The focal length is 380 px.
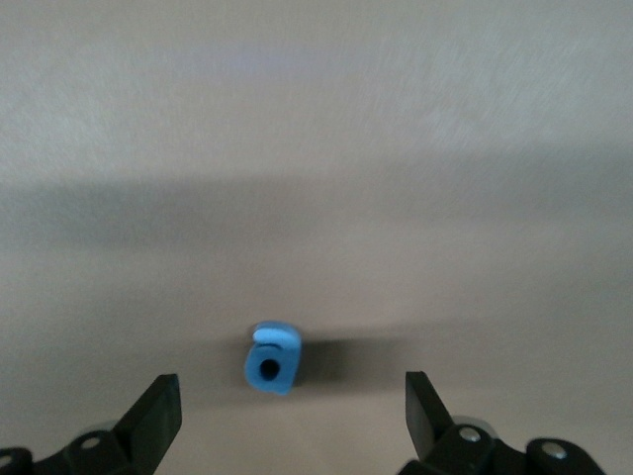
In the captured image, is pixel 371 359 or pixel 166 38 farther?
pixel 371 359

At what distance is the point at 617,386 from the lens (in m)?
0.190

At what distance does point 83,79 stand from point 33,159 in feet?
0.137

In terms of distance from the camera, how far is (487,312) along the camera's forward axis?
181mm

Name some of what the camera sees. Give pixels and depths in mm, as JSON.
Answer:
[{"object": "small blue letter", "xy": [272, 359], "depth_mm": 182}]

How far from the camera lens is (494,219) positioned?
0.561 feet

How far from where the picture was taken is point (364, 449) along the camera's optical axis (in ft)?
0.647

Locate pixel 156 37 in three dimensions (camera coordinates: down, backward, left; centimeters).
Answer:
(-8.2, -15.4, 6.6)

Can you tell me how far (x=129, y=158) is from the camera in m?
0.164

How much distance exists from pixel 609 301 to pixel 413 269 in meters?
0.096

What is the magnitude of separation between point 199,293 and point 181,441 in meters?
0.083

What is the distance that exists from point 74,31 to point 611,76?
22.2cm

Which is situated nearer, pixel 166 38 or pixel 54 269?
pixel 166 38

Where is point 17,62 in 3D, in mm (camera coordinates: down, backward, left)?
(-72, -156, 124)

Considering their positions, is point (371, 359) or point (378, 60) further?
point (371, 359)

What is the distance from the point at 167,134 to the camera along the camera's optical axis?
0.533 feet

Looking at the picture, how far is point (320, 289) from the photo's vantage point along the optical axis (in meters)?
0.178

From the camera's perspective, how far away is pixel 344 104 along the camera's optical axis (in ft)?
0.526
